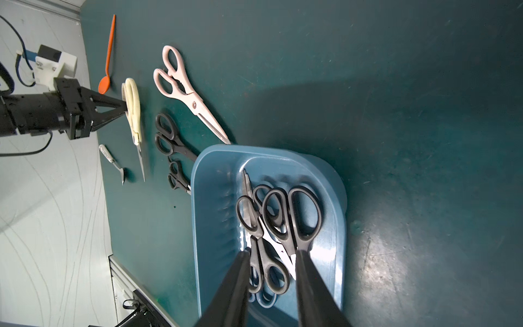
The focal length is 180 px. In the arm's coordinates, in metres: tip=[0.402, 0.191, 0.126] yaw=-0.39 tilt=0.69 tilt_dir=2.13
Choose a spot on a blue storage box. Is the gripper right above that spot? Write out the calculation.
Blue storage box: at (215, 226)
Spot straight below the gripper: (327, 204)
Gap right in the picture ≈ -0.132 m
Gap up in the picture ≈ -0.042 m
Picture right, in the arm's axes = (cos(yaw), sin(yaw)) = (cos(-0.39), sin(-0.39)) = (0.925, -0.380)
Picture up, in the arm's axes = (-sin(yaw), cos(yaw)) = (0.380, 0.925)
Move = gap right × picture right + gap up × picture up = -0.132 × (0.925, -0.380) + (-0.042) × (0.380, 0.925) = (-0.138, 0.011) m
New position = tip + move = (0.402, 0.191) + (-0.138, 0.011) = (0.264, 0.202) m
Length of the move = √((-0.138)² + 0.011²) = 0.138 m
Lined up (within 0.02 m)? 0.138 ≥ 0.02, so no
